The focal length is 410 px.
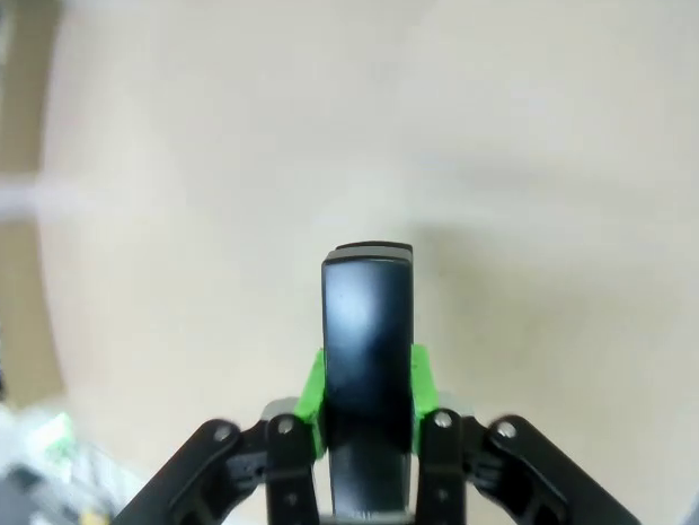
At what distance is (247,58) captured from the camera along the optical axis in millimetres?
271

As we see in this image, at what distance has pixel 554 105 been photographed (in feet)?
0.712

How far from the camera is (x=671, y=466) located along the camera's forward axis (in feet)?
0.723

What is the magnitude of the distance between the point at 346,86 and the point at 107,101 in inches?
9.37

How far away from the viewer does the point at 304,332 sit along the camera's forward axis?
0.950 feet

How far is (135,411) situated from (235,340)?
0.172 metres

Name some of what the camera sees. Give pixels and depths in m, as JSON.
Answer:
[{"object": "small black stapler", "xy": [368, 329], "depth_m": 0.122}]

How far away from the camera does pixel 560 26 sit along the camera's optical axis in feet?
0.675

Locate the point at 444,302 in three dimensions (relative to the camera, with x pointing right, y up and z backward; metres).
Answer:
(0.062, -0.025, -0.257)

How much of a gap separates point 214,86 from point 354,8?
121 millimetres

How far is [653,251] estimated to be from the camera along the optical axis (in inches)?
8.28

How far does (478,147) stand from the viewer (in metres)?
0.235

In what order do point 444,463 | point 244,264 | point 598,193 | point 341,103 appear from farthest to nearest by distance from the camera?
point 244,264 > point 341,103 > point 598,193 > point 444,463

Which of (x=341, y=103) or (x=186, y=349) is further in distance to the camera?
(x=186, y=349)

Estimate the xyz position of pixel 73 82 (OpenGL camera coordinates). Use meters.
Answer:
(-0.290, 0.190, -0.329)

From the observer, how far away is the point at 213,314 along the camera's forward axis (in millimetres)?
312

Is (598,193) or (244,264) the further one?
(244,264)

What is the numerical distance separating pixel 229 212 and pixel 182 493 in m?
0.238
